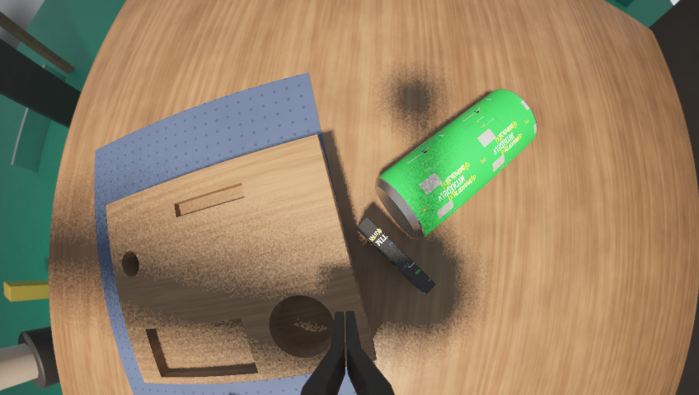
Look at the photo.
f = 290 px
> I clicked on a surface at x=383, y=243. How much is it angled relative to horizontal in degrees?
1 deg
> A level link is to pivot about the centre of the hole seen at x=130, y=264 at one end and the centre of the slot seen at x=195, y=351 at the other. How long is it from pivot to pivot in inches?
3.4 inches
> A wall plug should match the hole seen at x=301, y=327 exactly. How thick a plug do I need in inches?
1.7 inches
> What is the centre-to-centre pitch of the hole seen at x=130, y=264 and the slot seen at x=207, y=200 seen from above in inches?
3.5 inches
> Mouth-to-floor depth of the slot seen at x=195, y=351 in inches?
0.5 inches
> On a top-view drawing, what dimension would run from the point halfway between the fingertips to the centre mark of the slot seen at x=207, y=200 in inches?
4.7 inches
